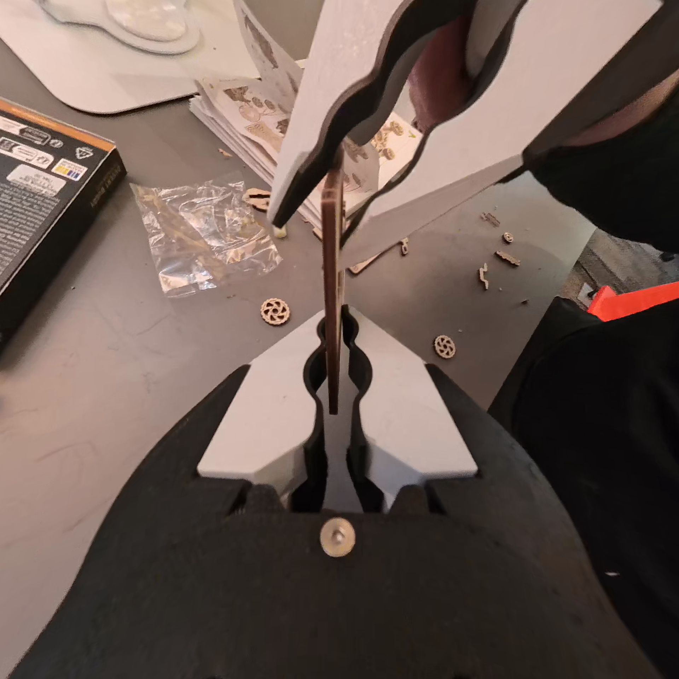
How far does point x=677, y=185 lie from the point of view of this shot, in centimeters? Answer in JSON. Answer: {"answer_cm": 19.8}
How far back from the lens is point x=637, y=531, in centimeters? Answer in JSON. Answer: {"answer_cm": 17.6}
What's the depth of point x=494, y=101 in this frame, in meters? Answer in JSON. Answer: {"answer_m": 0.074}
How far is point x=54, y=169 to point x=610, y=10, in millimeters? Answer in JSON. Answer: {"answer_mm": 265}
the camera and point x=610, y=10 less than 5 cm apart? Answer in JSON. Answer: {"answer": false}
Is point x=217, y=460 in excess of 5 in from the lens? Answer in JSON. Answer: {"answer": false}
